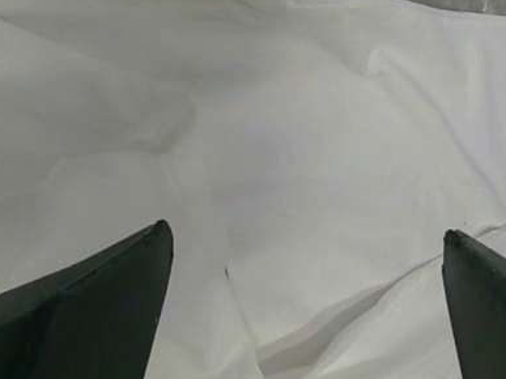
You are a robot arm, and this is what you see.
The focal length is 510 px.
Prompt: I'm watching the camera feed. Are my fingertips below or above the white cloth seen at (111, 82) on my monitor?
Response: below

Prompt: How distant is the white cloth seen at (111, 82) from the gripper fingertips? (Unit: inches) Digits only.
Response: 4.4

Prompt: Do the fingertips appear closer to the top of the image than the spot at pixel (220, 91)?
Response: no

